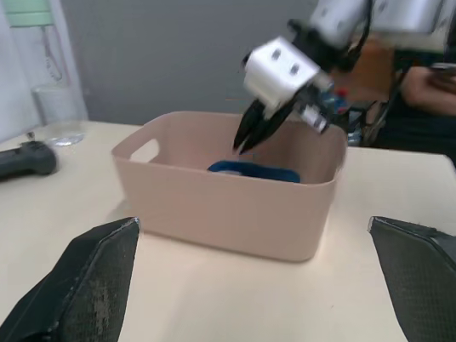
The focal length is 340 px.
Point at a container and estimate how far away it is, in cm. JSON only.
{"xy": [27, 12], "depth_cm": 56.5}
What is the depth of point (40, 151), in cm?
55.1
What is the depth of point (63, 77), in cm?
64.8
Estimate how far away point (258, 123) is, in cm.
36.6
